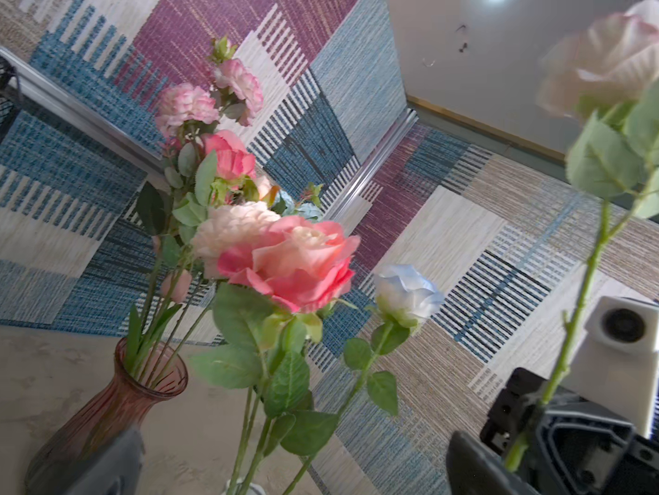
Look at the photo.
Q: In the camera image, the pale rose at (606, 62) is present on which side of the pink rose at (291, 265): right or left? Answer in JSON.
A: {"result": "right"}
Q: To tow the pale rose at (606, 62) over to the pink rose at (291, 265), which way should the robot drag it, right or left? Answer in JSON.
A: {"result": "left"}
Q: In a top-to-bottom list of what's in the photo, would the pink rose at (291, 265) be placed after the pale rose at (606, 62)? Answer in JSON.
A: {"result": "yes"}
